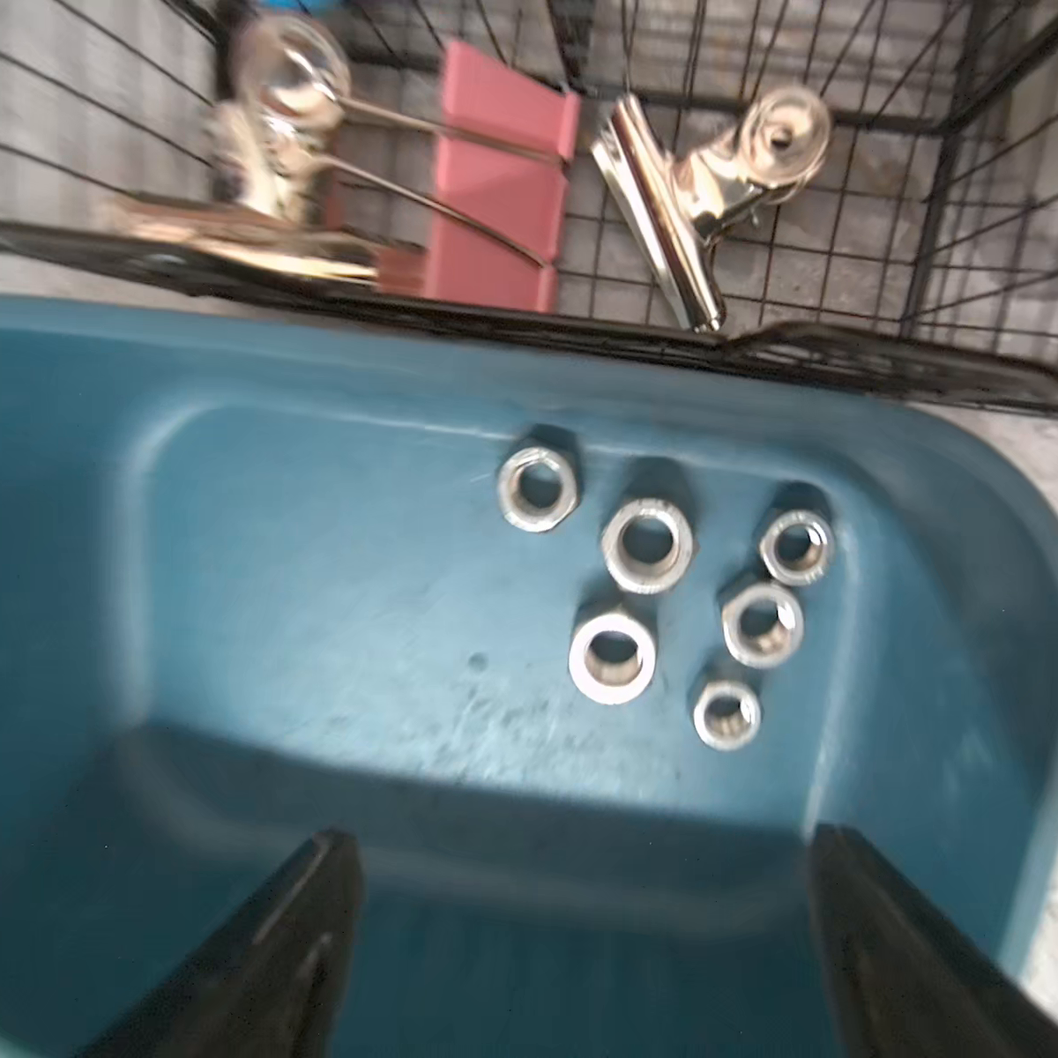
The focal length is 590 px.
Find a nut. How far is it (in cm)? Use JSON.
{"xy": [766, 648], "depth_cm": 17.0}
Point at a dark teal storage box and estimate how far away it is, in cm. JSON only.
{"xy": [202, 622], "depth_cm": 18.9}
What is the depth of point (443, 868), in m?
0.19
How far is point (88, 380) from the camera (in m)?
0.14
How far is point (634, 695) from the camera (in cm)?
16.9
